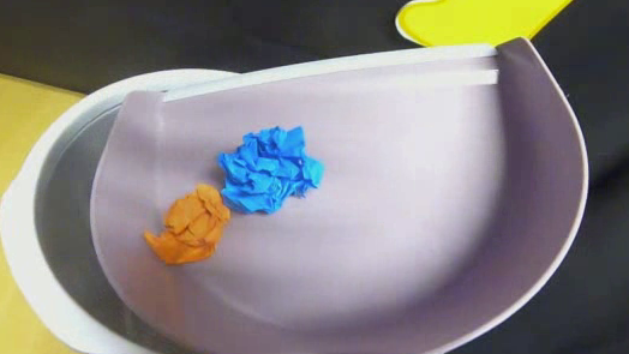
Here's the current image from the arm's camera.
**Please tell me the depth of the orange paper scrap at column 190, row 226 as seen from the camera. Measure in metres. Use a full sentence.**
The distance between the lens and the orange paper scrap at column 190, row 226 is 0.169 metres.

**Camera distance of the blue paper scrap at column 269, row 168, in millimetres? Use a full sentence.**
Looking through the camera, the blue paper scrap at column 269, row 168 is about 169 millimetres away.

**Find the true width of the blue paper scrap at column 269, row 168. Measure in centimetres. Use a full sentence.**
The true width of the blue paper scrap at column 269, row 168 is 4.5 centimetres.

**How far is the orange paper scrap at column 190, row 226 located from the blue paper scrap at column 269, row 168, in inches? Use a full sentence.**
The estimated distance from the blue paper scrap at column 269, row 168 to the orange paper scrap at column 190, row 226 is 1.9 inches.

